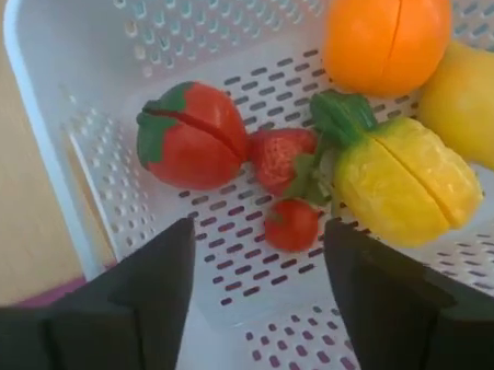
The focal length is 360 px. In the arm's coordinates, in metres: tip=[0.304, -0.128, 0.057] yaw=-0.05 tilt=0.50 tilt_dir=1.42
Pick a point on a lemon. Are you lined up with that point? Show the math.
Lemon: at (481, 101)
Spot straight below the gripper: (243, 236)
Gap right in the image ~ 0.097 m
Gap up in the image ~ 0.057 m
Image right, in the arm's axes = (cos(yaw), sin(yaw)) = (cos(-0.05), sin(-0.05)) = (0.999, -0.050)
Image up, in the arm's axes = (-sin(yaw), cos(yaw)) = (0.050, 0.999)
Move = gap right * image right + gap up * image up = 0.097 * (0.999, -0.050) + 0.057 * (0.050, 0.999) = (0.100, 0.052) m
New position = tip + move = (0.304, -0.128) + (0.100, 0.052) = (0.404, -0.076) m
Distance to move = sqrt(0.100**2 + 0.052**2) = 0.113 m
Lined up (within 0.02 m)? 0.113 >= 0.02, so no
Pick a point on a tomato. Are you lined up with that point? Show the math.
Tomato: at (192, 139)
Spot straight below the gripper: (243, 236)
Gap right in the image ~ -0.023 m
Gap up in the image ~ 0.037 m
Image right, in the arm's axes = (cos(yaw), sin(yaw)) = (cos(-0.05), sin(-0.05)) = (0.999, -0.050)
Image up, in the arm's axes = (-sin(yaw), cos(yaw)) = (0.050, 0.999)
Move = gap right * image right + gap up * image up = -0.023 * (0.999, -0.050) + 0.037 * (0.050, 0.999) = (-0.021, 0.038) m
New position = tip + move = (0.304, -0.128) + (-0.021, 0.038) = (0.283, -0.090) m
Distance to move = sqrt((-0.021)**2 + 0.038**2) = 0.043 m
Lined up (within 0.02 m)? 0.043 >= 0.02, so no
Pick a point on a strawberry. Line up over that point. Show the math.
Strawberry: at (279, 160)
Spot straight below the gripper: (243, 236)
Gap right in the image ~ 0.012 m
Gap up in the image ~ 0.032 m
Image right, in the arm's axes = (cos(yaw), sin(yaw)) = (cos(-0.05), sin(-0.05)) = (0.999, -0.050)
Image up, in the arm's axes = (-sin(yaw), cos(yaw)) = (0.050, 0.999)
Move = gap right * image right + gap up * image up = 0.012 * (0.999, -0.050) + 0.032 * (0.050, 0.999) = (0.014, 0.031) m
New position = tip + move = (0.304, -0.128) + (0.014, 0.031) = (0.318, -0.097) m
Distance to move = sqrt(0.014**2 + 0.031**2) = 0.034 m
Lined up before the move (within 0.02 m)? 0.034 >= 0.02, so no
